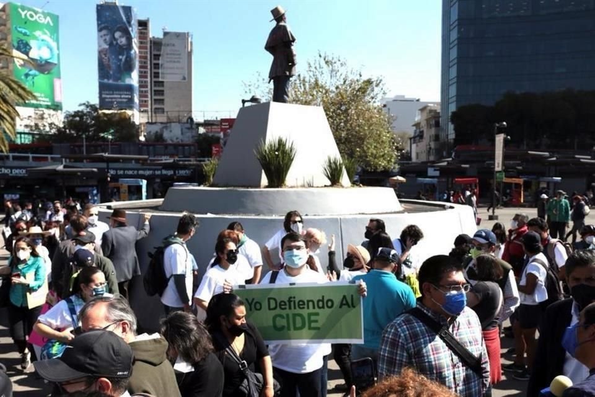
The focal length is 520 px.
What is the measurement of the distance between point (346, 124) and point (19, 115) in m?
18.7

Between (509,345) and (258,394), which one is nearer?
(258,394)

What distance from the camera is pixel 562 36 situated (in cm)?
6938

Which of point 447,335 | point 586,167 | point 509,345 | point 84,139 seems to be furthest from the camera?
point 84,139

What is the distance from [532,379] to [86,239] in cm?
452

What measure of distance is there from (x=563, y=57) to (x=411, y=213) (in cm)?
7060

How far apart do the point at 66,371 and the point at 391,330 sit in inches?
66.4

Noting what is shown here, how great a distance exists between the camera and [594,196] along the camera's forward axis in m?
39.3

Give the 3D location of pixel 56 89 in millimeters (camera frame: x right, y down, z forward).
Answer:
(-33760, -15211, 72562)

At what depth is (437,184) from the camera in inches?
1750

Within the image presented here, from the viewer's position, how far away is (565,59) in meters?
68.7

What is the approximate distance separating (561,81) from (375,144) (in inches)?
1932

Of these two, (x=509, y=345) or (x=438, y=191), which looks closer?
(x=509, y=345)

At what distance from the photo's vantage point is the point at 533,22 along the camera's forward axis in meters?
70.1

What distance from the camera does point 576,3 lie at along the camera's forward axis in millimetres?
68312

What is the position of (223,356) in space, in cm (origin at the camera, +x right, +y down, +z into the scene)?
(-48, 101, 334)

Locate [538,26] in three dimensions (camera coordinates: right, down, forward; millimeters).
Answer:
(32513, -23224, 70062)

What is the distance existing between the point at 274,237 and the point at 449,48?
74978mm

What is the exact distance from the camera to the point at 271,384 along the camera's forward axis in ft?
11.8

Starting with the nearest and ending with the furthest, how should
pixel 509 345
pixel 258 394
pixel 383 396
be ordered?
1. pixel 383 396
2. pixel 258 394
3. pixel 509 345

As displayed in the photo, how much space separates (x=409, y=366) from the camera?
2.82 meters

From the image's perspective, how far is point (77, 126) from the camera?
204ft

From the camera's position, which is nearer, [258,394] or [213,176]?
[258,394]
